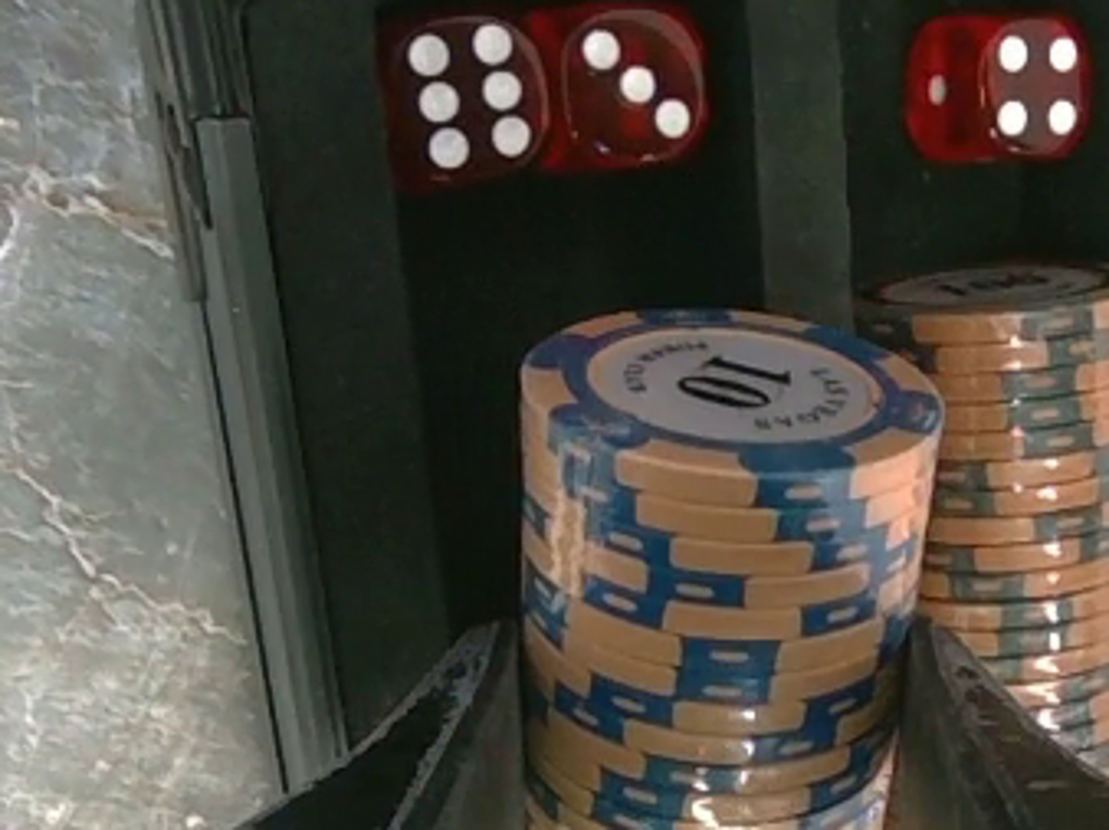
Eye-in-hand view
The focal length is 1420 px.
Looking at the picture, what's the actual width of the red die near (999, 63) in centimeters? Roughly is fine. Return JSON.
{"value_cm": 2}
